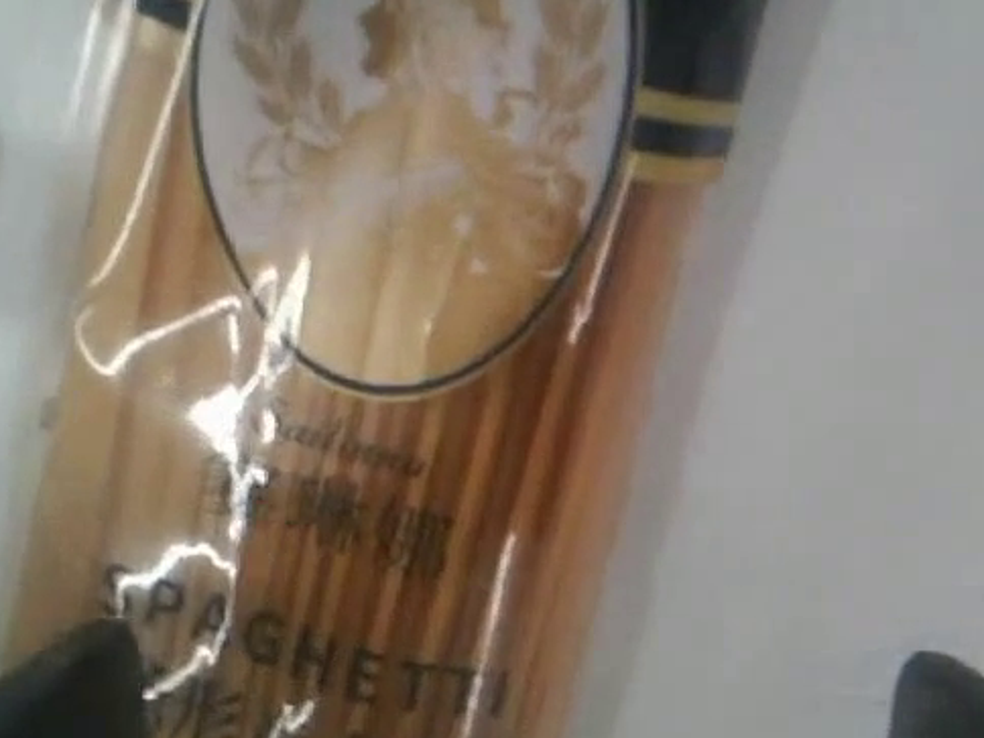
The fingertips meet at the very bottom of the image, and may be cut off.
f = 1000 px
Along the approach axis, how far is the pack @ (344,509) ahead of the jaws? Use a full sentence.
The remaining forward travel before the fingers are even with the pack @ (344,509) is 19 mm.

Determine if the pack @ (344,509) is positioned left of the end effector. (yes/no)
Yes

